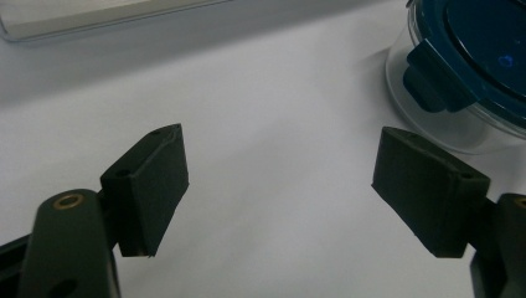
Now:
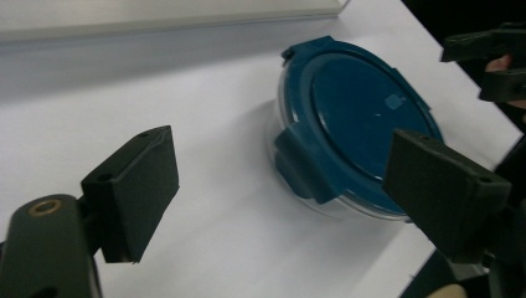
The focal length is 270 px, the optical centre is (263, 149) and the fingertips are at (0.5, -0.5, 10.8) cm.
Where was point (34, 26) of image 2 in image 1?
[76, 13]
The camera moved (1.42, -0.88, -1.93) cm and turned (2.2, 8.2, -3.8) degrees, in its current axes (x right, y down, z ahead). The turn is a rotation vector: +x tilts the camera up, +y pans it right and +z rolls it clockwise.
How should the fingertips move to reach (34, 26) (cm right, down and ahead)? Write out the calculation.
In image 1: (76, 13)
Lens distortion: small
With the camera's turn undone = (76, 13) rotated by (-2.2, -8.2, 3.8) degrees = (28, -4)
Parallax in y = -4 - 26 = -30 px
Pixels from centre = -4 - 149 = -153 px
Depth = (focal length * move down - pixels from centre * move ahead) / parallax = (270 * (-0.88) - (-153) * (-1.93)) / (-30) = (-237.6 - 295.29) / (-30) = -532.89 / (-30) = 17.8 cm
Right of the camera = (x - centre x) * depth / focal length = (34 - 263) * 17.8 / 270 = -15.1 cm
Down from the camera = (y - centre y) * depth / focal length = (26 - 149) * 17.8 / 270 = -8.1 cm
From the fingertips = (right, down, depth) - fingertips = (-15.1, -8.1, 17.8) - (0.5, -0.5, 10.8) = (-15.6, -7.6, 7.0) cm
Between the fingers? no
